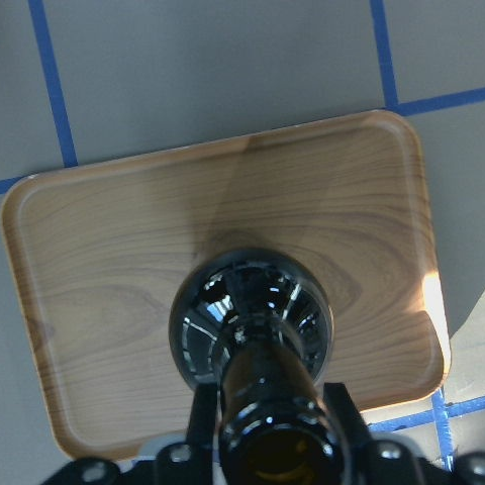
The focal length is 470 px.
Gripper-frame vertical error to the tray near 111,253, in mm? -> It's 30 mm up in the gripper's frame.
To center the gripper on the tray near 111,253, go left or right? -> Left.
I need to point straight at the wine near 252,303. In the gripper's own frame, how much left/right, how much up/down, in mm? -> Shift 5 mm left and 29 mm up.
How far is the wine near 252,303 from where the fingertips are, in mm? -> roughly 48 mm
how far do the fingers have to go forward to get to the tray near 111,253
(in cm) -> Around 19.5 cm to go.
